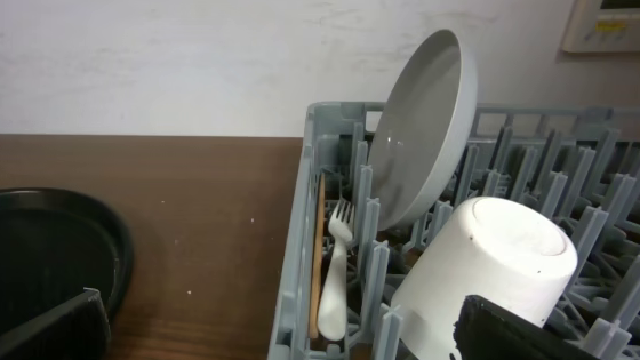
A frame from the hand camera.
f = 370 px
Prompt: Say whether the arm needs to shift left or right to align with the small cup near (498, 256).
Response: Aligning the TCP with the small cup near (498, 256) requires a shift to the right.

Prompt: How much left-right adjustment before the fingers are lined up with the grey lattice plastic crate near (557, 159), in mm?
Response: The lateral move that lines the hand up with the grey lattice plastic crate near (557, 159) is 307 mm right.

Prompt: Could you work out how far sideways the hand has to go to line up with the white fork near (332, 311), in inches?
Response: The left/right displacement of the white fork near (332, 311) relative to the tool tip is 1.4 in right.

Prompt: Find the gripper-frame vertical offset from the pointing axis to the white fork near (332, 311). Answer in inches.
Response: The up/down move of the end effector in its own frame that lines it up with the white fork near (332, 311) is 5.1 in down.

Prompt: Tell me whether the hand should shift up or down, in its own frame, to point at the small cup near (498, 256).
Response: For pointing at the small cup near (498, 256), the required vertical shift in the gripper's frame is down.

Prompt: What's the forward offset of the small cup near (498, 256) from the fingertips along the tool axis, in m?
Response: The fingertips would draw even with the small cup near (498, 256) after a forward move of 0.067 m.

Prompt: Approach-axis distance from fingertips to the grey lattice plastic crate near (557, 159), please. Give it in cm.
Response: The along-axis distance from the fingertips to the grey lattice plastic crate near (557, 159) works out to 31.3 cm.

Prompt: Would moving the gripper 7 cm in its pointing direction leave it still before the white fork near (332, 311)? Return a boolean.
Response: true

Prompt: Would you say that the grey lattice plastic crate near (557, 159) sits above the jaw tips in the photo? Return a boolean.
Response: True.

